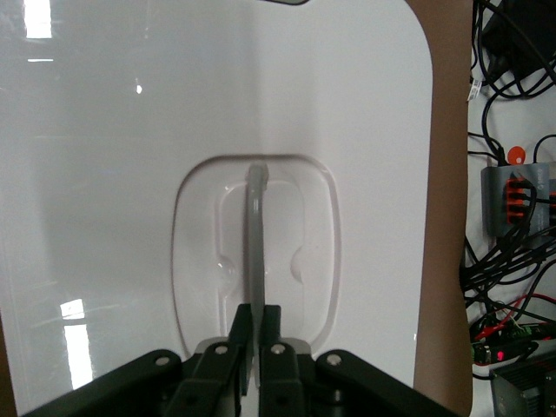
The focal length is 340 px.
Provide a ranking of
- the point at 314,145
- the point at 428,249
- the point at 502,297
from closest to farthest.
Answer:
the point at 314,145
the point at 428,249
the point at 502,297

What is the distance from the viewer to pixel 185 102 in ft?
0.542

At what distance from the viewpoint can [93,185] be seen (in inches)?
6.32

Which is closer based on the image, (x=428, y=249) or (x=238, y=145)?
(x=238, y=145)

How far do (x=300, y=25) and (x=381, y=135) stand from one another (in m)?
0.074

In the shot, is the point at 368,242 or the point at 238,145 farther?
the point at 368,242

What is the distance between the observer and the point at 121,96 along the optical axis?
15.7cm

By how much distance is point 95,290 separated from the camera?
0.168 metres

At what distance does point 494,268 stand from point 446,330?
103 millimetres

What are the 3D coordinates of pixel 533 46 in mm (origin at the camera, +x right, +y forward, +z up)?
(285, 376, 186)

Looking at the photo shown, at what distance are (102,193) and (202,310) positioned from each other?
3.06 inches

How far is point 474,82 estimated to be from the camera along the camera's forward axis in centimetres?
41.9

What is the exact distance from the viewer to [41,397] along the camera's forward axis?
18.5 cm

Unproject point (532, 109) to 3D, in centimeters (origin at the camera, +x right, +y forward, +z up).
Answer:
(33.8, 44.7, 13.7)

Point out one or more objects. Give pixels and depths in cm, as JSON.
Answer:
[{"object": "power block", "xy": [517, 195], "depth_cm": 41.1}]

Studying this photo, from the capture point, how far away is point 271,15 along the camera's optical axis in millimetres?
166

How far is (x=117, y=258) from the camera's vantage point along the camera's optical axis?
0.168 m

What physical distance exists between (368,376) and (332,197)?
10.8 centimetres
